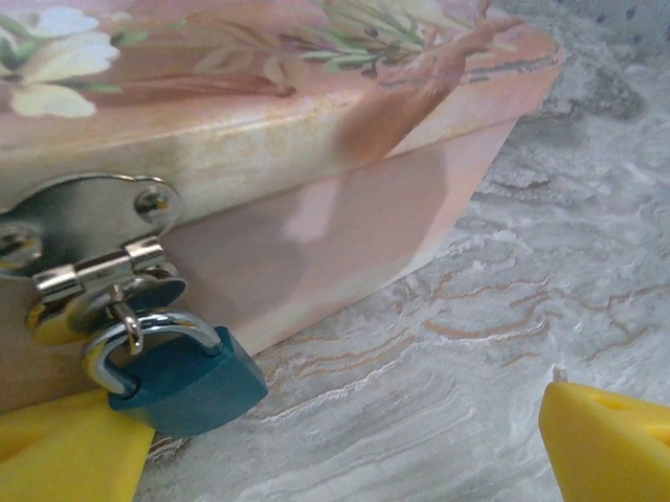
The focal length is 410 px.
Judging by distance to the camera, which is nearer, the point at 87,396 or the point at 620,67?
the point at 87,396

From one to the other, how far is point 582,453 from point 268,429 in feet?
0.245

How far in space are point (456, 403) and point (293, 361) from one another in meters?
0.053

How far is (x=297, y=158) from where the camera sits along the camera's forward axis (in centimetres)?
7.0

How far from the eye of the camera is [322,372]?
12.6cm

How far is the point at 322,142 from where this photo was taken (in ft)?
0.233

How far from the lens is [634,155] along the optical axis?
26.9 centimetres

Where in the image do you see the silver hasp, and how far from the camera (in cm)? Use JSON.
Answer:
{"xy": [84, 224], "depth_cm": 5.3}

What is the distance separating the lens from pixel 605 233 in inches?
8.06

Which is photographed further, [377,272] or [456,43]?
[377,272]

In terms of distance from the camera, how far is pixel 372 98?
7.1cm

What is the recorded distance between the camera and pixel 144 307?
6.9 cm

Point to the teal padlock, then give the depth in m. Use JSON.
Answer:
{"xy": [195, 386], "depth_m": 0.074}

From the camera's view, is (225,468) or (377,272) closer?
(225,468)

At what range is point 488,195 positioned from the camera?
205 mm

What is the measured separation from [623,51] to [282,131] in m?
0.508

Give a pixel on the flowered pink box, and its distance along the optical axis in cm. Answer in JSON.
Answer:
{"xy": [313, 93], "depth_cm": 6.6}

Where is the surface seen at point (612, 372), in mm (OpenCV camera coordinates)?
(103, 45, 150)

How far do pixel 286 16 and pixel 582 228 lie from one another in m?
0.183

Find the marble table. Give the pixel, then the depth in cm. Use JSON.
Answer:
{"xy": [503, 313], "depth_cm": 15.7}

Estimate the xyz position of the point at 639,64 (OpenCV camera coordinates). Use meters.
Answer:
(0.304, -0.185, 0.403)
